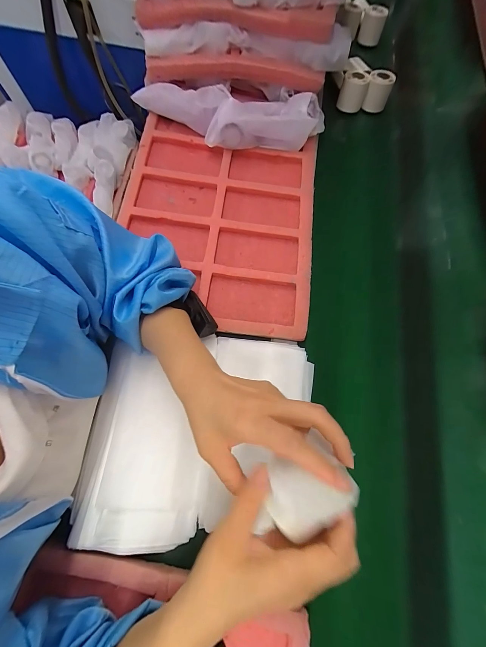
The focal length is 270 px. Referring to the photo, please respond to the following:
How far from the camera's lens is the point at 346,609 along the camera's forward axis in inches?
14.58

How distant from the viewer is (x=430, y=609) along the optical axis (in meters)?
0.342

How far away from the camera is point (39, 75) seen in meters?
0.806

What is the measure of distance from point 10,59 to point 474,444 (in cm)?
146.0

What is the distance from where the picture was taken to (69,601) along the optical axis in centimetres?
30.5

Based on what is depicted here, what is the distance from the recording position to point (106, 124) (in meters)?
0.865

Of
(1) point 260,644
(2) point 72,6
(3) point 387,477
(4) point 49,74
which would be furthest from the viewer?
(4) point 49,74

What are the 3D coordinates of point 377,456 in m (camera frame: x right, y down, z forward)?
(0.234, 0.232, 0.478)

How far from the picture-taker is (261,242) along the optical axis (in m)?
0.481

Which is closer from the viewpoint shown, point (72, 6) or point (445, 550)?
point (445, 550)

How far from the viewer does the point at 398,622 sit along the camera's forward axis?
34.4cm

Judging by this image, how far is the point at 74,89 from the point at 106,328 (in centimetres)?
92.7

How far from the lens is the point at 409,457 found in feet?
1.481

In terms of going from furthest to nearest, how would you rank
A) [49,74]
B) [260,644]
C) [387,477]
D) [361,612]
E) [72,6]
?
[49,74] > [72,6] > [387,477] > [361,612] > [260,644]

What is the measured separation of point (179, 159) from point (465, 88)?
92.3 cm

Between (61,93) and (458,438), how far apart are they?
1307 millimetres

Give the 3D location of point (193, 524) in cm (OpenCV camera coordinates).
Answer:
(-6.2, 24.9, 34.0)

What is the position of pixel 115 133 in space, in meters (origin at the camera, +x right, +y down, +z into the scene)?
(-0.394, -0.588, 0.850)

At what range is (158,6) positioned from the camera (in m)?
0.459

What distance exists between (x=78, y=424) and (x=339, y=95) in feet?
2.661

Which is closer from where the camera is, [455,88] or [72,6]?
[72,6]

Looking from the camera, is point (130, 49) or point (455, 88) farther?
point (455, 88)

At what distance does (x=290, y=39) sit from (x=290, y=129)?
14.3cm
